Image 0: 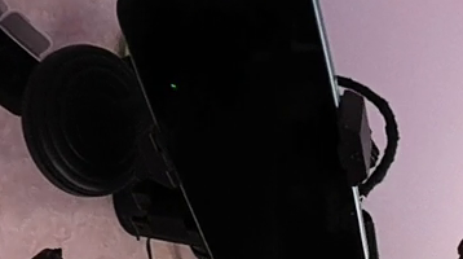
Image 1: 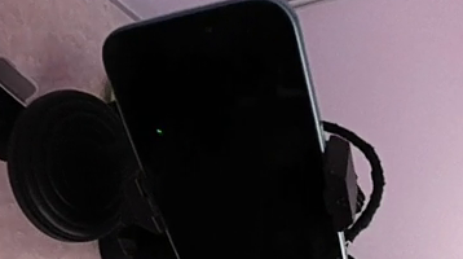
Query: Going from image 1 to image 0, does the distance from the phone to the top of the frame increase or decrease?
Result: Decrease
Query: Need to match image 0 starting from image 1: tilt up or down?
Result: Down
